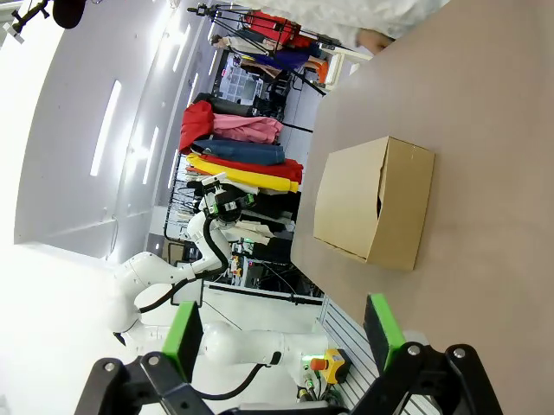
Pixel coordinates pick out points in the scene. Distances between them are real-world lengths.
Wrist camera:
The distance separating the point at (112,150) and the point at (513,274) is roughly 4.00m.
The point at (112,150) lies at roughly 3.44m from the camera.
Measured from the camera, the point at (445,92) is 0.41m away.
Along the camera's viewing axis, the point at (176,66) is 5.15m out.
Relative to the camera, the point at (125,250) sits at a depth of 4.72m.
